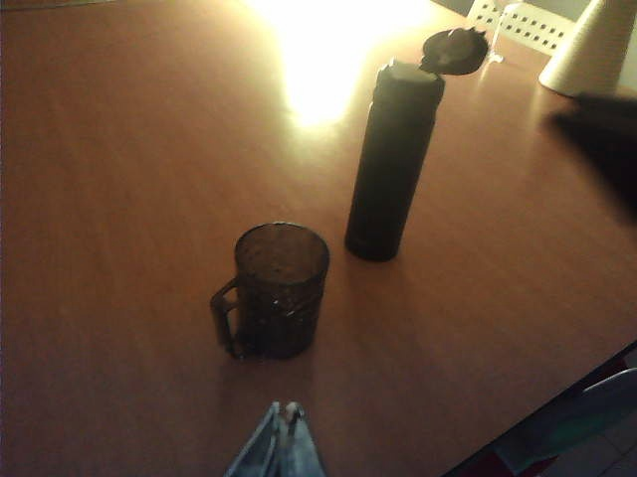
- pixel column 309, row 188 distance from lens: 25 inches.
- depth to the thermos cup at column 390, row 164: 18 inches.
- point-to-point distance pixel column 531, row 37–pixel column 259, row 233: 53 inches.
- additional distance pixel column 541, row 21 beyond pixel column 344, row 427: 39 inches.
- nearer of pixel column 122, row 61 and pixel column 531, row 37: Pixel column 122, row 61.
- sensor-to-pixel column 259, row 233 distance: 15 inches.
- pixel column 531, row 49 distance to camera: 51 inches.
